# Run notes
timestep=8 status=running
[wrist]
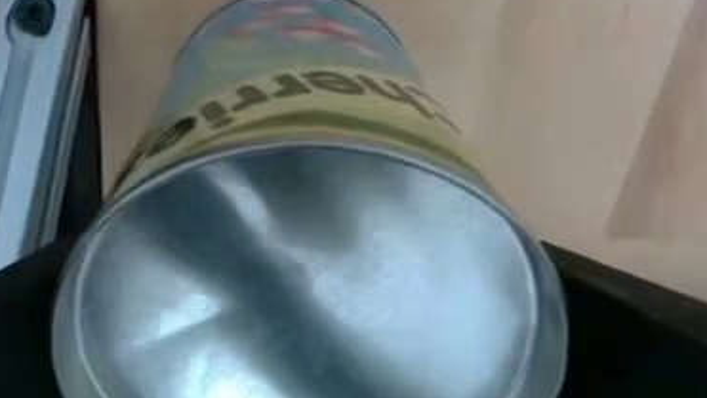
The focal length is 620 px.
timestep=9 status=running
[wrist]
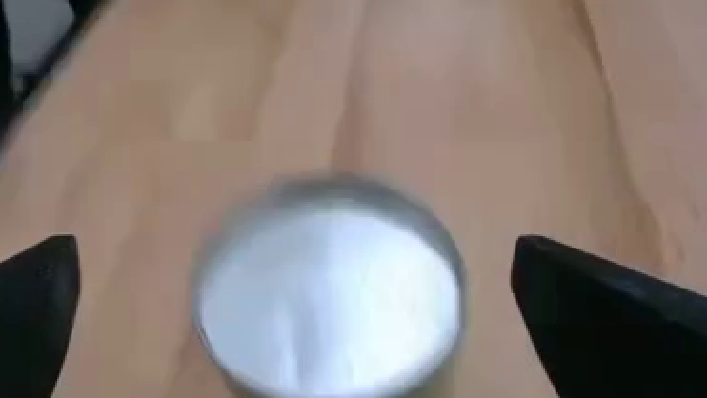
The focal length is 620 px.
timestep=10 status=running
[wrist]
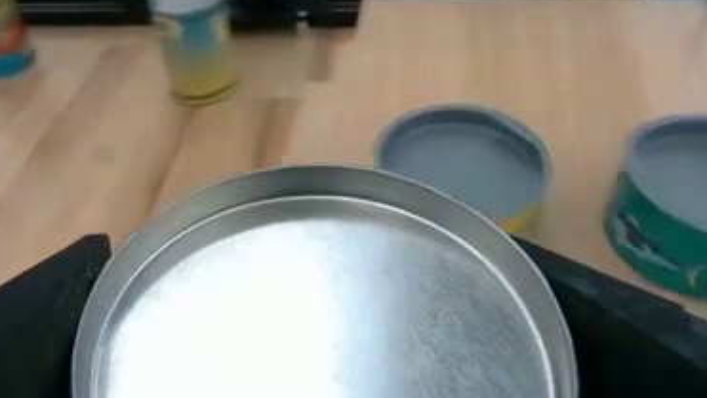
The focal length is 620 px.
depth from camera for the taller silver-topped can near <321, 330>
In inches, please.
It's 4 inches away.

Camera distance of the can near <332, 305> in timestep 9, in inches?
Its depth is about 6 inches.

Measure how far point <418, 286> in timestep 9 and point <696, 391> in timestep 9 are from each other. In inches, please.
I get 3 inches.

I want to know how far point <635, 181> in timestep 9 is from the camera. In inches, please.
Roughly 12 inches.

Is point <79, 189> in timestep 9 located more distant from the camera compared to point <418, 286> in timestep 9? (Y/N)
Y

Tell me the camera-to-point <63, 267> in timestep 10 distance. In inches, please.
The depth is 3 inches.

